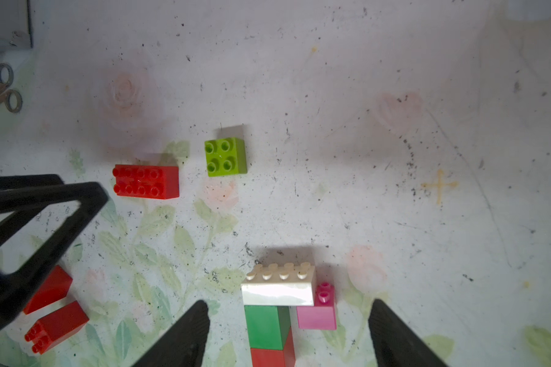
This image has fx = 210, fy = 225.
With this view, which vertical direction should the gripper go to avoid bumping into the lime lego brick at (225, 150)?
down

Moving the red lego brick at (141, 181) horizontally to reach the lime lego brick at (225, 150): right or left?
right

If the gripper moves 60 millimeters straight forward, do its fingertips overshoot the position level with the lime lego brick at (225, 150)?
no

